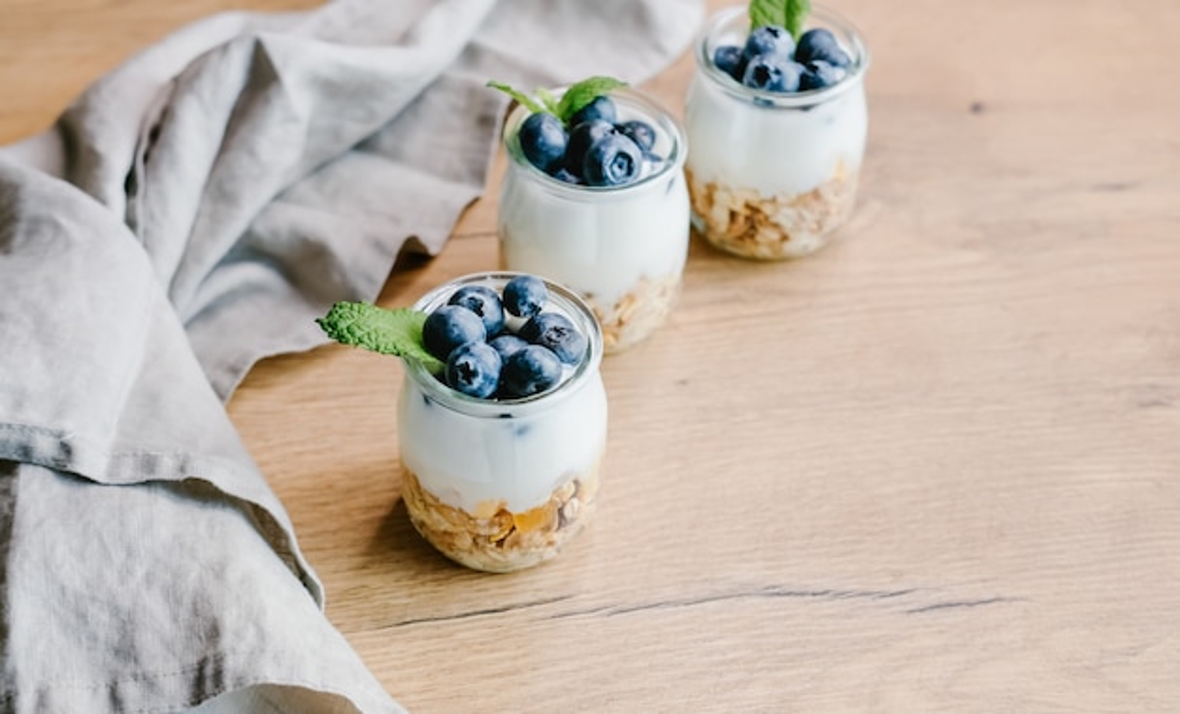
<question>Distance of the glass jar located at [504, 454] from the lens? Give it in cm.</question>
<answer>75.1</answer>
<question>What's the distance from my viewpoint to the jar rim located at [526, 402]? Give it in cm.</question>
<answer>73.8</answer>
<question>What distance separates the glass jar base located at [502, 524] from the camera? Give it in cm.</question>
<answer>77.1</answer>
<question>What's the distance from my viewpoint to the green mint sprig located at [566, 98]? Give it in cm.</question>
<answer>83.8</answer>
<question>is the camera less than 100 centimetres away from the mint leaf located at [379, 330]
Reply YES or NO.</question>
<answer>YES</answer>
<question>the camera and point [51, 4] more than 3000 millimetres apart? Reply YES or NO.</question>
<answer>NO</answer>
